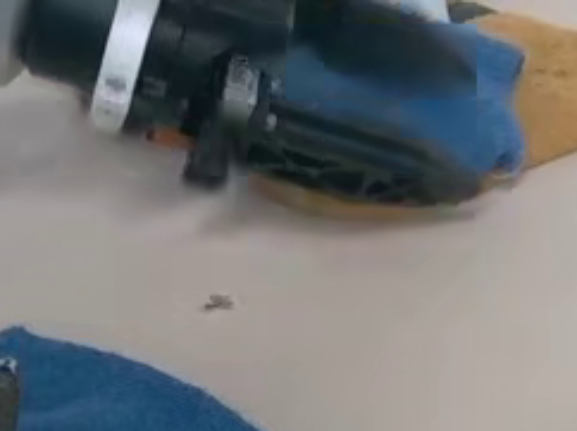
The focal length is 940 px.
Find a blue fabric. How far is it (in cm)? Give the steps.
Location: (394, 82)
Opposite edges: (319, 40), (517, 118)
Size in pixels = sqrt((517 - 319)^2 + (118 - 40)^2) = 213 px
Physical size: about 6.9 cm
Distance from the camera = focal length * physical size / size in pixels = 940 * 6.9 / 213 = 30.5 cm
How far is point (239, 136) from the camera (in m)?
0.263
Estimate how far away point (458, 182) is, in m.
0.286
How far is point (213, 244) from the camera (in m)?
0.286
